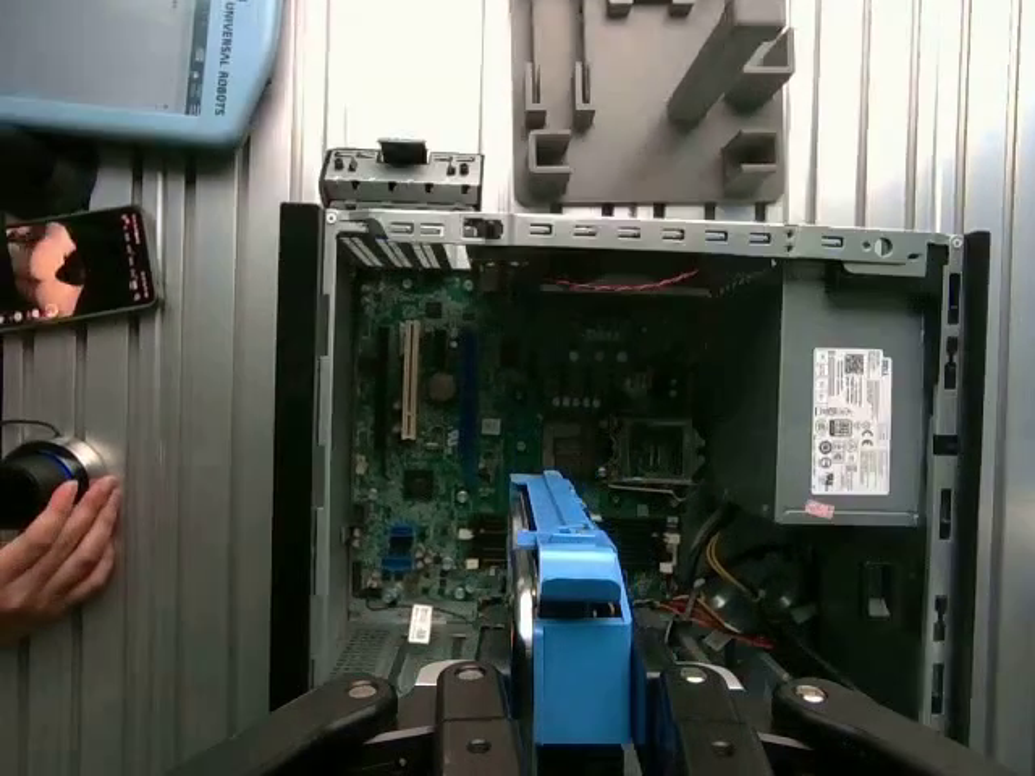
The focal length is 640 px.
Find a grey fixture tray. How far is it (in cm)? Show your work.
Position in the image: (649, 101)
Opposite edges: (516, 103), (781, 103)
Size in pixels = 781 − 516 = 265 px
Actual size ≈ 20.5 cm
Distance = focal length × actual size / size in pixels = 640 × 20.5 / 265 = 49.5 cm
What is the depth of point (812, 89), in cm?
49.3
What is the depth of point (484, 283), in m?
0.450
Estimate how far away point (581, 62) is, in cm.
46.5
